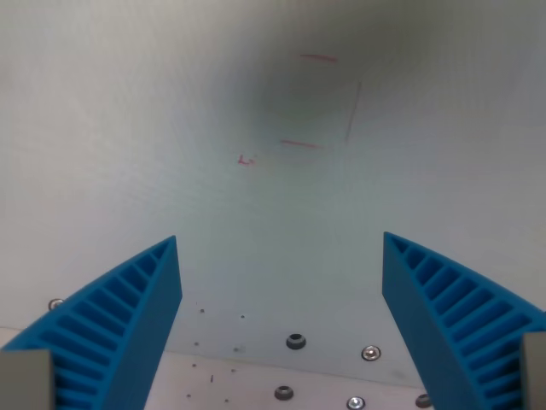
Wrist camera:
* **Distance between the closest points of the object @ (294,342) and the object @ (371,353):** 5.2 cm
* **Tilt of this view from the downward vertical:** 24 degrees
